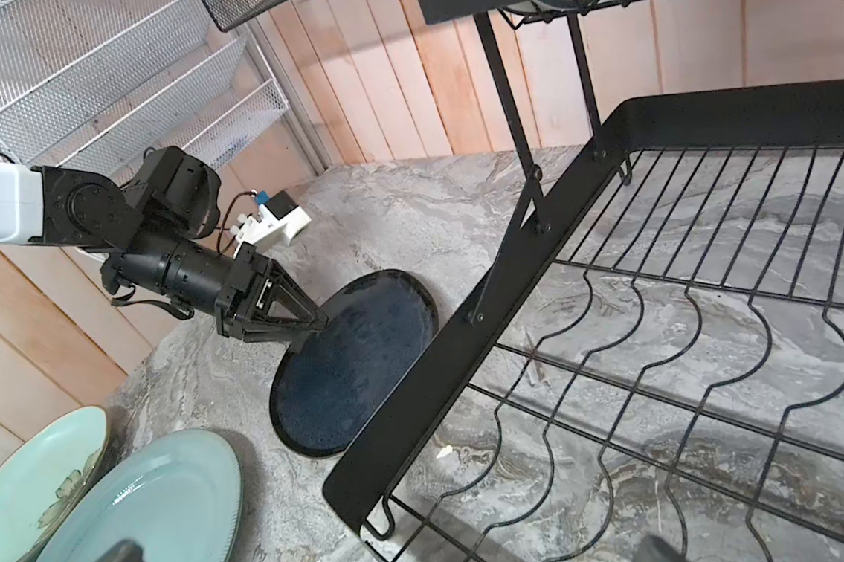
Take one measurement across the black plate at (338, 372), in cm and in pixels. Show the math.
True size ≈ 19.1 cm
Edges: (282, 441), (413, 277)
Size in pixels = sqrt((413 - 282)^2 + (441 - 277)^2) = 210 px
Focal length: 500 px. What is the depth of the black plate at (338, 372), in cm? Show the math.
Depth = focal length * true size / size in pixels = 500 * 19.1 / 210 = 45.5 cm
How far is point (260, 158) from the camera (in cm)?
84.6
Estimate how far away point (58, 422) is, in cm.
60.4
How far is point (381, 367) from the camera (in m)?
0.445
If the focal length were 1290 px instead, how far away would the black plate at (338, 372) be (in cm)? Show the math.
Depth = focal length * true size / size in pixels = 1290 * 19.1 / 210 = 117.3 cm
